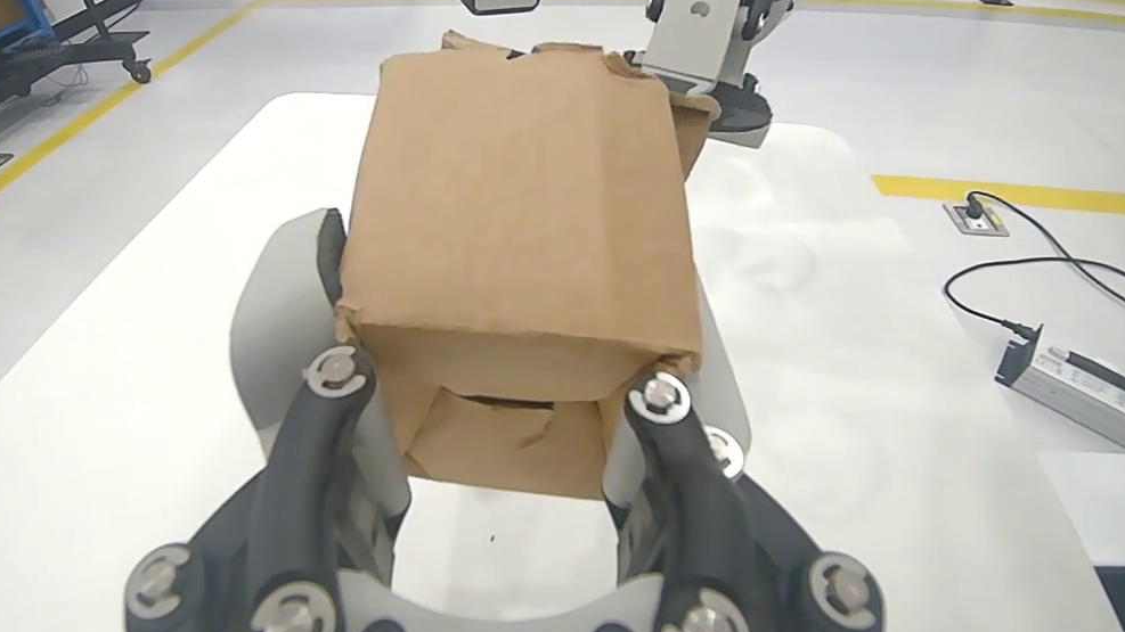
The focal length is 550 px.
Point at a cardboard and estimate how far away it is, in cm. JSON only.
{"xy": [520, 269], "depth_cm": 10.2}
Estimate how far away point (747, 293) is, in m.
0.372
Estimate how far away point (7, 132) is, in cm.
189.8
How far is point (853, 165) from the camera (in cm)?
49.0
